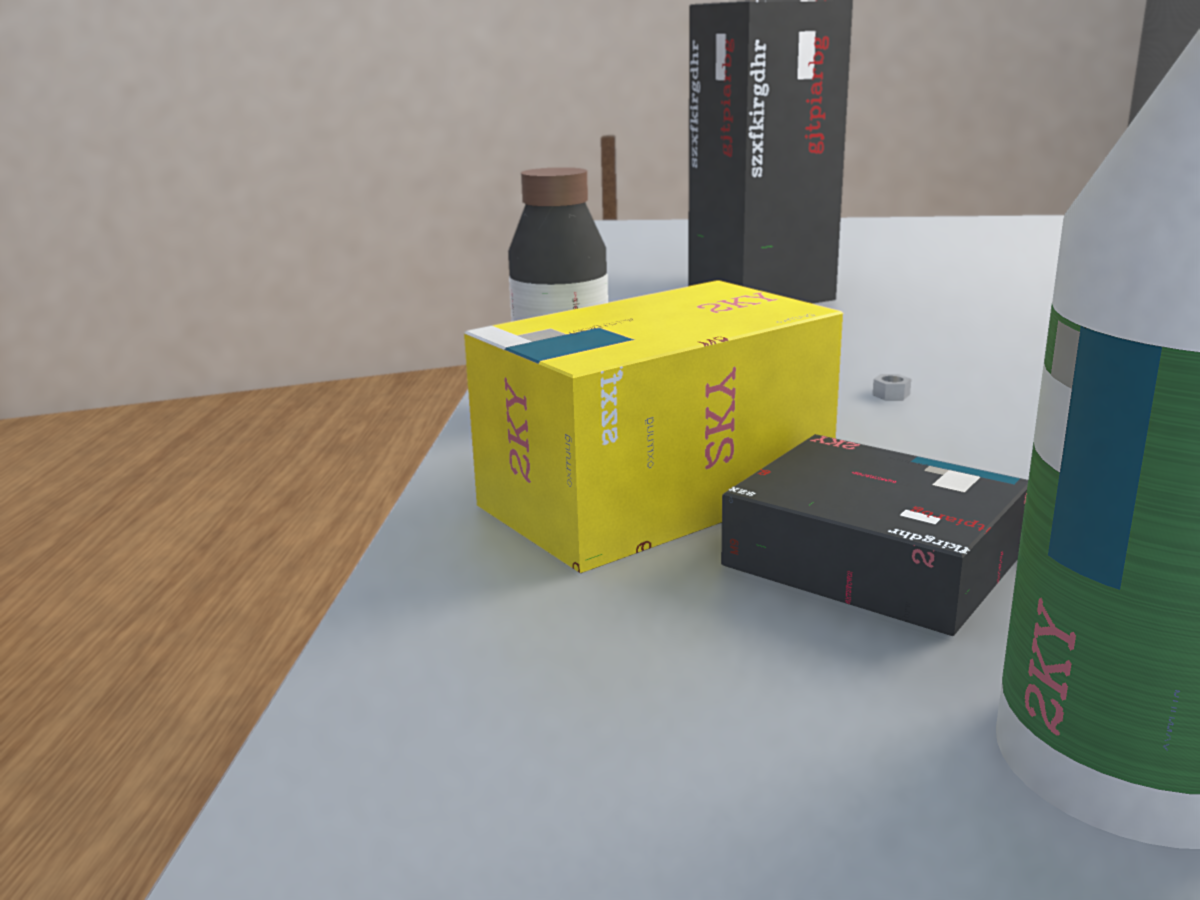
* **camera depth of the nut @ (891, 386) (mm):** 524
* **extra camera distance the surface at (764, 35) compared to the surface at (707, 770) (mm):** 362
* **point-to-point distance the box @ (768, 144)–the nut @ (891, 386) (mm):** 209
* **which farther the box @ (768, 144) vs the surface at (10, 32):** surface at (10, 32)
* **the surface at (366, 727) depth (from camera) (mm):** 290
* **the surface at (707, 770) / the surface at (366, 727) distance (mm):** 93
